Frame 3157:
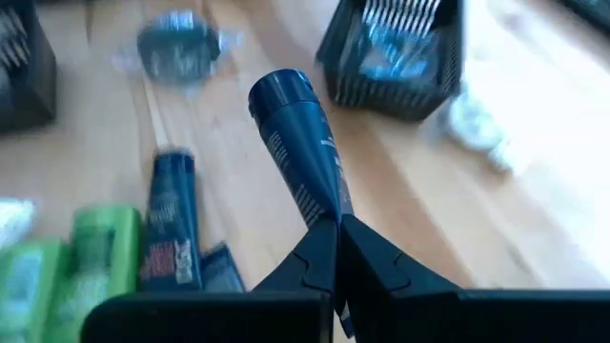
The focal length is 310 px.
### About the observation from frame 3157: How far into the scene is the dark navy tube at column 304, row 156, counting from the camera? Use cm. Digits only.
11.0

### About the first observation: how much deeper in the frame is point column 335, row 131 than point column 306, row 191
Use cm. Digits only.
16.1

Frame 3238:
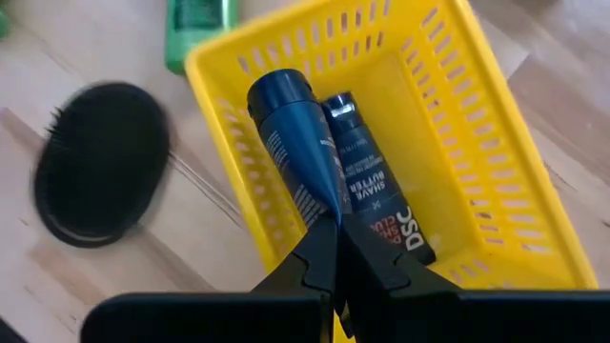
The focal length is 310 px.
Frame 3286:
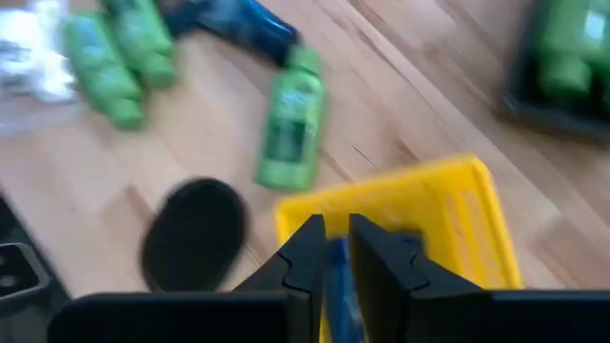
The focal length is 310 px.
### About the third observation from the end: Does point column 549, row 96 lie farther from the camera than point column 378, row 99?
yes

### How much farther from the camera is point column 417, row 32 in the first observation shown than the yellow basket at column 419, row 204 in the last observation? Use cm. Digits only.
11.7

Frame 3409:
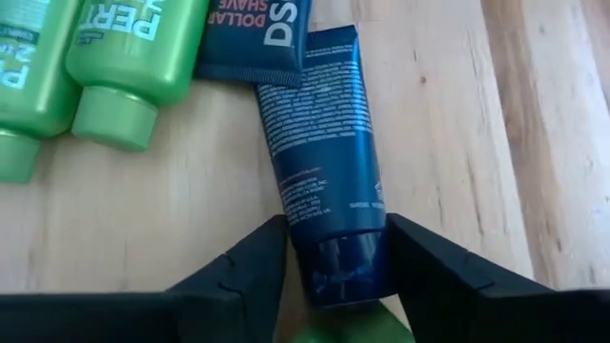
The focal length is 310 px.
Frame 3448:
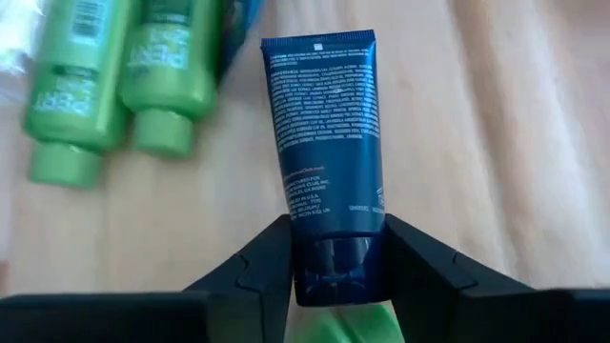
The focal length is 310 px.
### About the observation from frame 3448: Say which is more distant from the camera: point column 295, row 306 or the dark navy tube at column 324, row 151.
point column 295, row 306

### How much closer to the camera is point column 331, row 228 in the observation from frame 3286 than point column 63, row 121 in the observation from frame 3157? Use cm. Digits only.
5.6

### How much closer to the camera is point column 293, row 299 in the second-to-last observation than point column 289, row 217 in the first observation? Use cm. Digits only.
11.8

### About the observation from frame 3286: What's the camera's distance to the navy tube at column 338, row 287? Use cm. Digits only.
17.7

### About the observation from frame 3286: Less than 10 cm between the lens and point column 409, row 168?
no

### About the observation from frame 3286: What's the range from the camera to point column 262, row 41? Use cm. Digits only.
21.7

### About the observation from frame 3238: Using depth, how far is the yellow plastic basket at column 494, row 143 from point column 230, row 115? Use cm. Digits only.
11.5

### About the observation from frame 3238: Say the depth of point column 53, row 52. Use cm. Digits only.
18.4

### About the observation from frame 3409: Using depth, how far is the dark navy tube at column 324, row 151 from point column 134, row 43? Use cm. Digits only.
7.0

